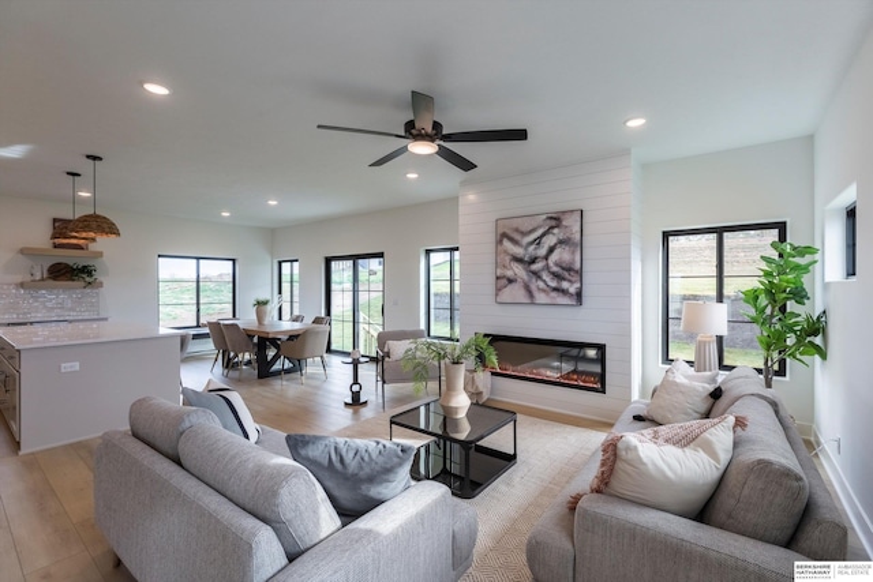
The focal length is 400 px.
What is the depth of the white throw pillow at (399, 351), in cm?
510.5
